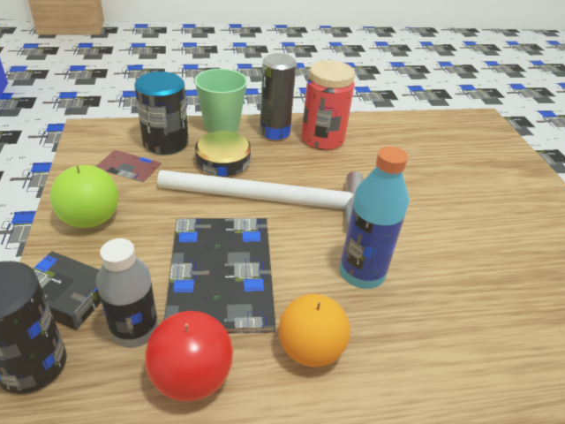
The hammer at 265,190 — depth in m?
Relative to the camera, the hammer at 265,190 sits at a depth of 0.686 meters.
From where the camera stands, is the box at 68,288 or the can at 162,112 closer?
Looking at the box at 68,288 and the can at 162,112, the camera sits closer to the box.
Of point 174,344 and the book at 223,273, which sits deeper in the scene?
Between point 174,344 and the book at 223,273, the object deeper in the scene is the book at 223,273.
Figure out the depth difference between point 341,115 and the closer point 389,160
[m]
In this image, point 341,115 is behind point 389,160 by roughly 0.280 meters.
